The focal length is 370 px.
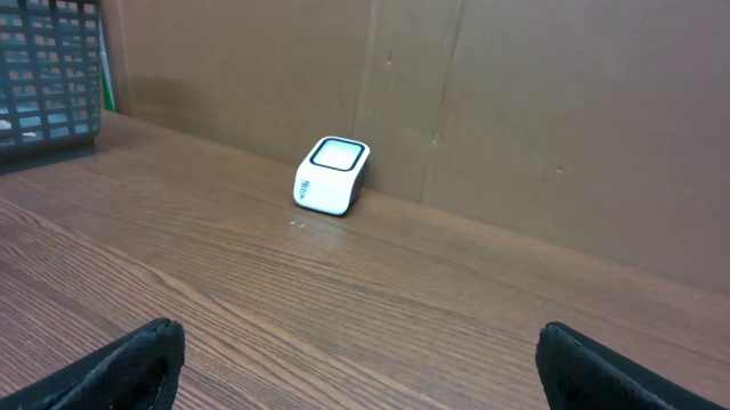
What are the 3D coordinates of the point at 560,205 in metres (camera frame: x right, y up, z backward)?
(0.302, -0.003, -0.559)

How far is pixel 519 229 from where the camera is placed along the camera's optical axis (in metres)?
0.597

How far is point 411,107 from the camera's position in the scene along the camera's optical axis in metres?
0.609

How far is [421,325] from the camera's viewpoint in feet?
1.217

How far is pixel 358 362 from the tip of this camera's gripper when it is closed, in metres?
0.247

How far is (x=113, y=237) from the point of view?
1.435 ft

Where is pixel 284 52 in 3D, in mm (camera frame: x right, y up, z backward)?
(-141, 277, -677)

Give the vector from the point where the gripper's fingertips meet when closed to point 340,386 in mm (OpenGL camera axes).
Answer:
(-17, -112, -200)

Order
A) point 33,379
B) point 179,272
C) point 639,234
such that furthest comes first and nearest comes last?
point 639,234
point 179,272
point 33,379

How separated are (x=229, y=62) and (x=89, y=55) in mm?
233

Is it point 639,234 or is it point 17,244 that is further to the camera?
point 639,234

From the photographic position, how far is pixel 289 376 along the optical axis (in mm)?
297

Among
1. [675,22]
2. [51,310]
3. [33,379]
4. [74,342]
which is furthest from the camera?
[675,22]

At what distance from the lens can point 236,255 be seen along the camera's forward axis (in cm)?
43.7

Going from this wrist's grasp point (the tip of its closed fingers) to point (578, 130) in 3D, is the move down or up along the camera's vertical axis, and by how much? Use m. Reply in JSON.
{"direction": "up", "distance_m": 0.138}

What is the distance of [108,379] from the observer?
0.227 feet

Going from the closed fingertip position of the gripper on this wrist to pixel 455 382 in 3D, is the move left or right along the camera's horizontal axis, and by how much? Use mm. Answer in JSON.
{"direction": "right", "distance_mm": 80}

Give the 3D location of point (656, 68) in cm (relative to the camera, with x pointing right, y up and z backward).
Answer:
(37.0, 17.0, -46.0)

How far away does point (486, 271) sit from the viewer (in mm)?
478

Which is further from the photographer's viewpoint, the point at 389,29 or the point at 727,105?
the point at 389,29

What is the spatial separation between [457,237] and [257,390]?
0.365 m

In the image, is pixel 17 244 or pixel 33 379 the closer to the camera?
pixel 33 379

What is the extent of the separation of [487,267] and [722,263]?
323 millimetres

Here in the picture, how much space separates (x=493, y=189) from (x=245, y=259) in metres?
0.393

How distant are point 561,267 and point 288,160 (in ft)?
1.713

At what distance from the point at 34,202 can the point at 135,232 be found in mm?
163

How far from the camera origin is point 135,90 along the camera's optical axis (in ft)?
2.899
